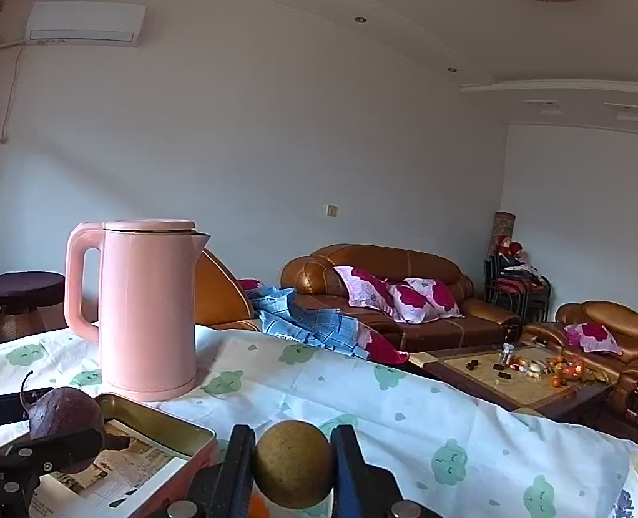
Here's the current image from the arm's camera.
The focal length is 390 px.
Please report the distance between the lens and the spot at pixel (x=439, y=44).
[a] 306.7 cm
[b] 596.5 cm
a

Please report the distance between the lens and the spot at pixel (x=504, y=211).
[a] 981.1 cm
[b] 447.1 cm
b

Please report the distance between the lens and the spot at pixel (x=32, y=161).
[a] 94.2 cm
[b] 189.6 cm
b

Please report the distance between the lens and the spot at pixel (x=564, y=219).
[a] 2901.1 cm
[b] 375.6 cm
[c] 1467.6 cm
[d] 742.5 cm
b

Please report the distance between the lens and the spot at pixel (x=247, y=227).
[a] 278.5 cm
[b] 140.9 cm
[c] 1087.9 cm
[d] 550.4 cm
a

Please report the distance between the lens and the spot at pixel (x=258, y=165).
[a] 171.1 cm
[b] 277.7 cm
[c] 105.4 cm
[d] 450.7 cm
b

